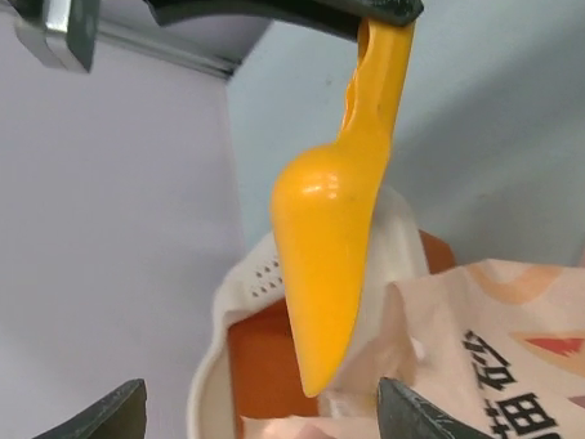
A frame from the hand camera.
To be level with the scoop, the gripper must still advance 9.3 cm.
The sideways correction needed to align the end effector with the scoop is 2.7 cm to the right.
